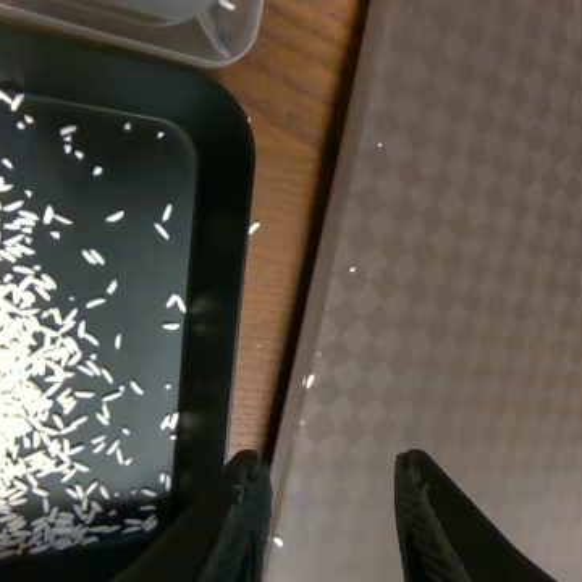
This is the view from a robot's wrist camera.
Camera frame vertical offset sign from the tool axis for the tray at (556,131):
up
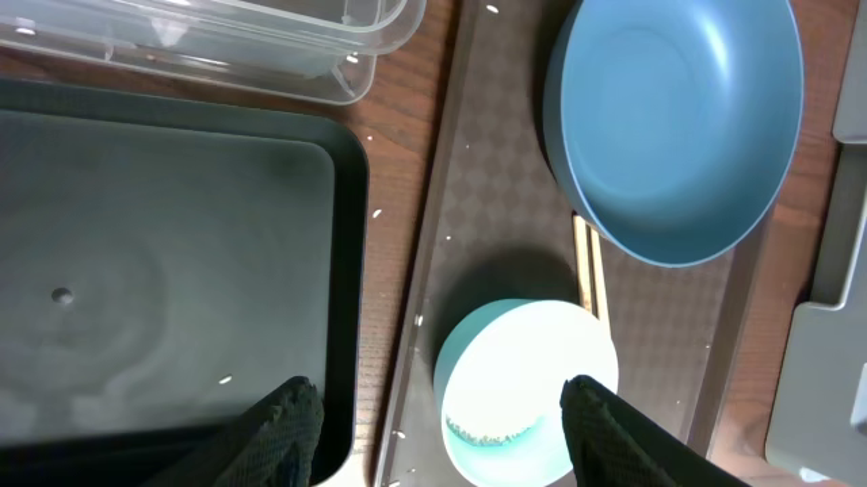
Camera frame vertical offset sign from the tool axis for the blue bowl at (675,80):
up
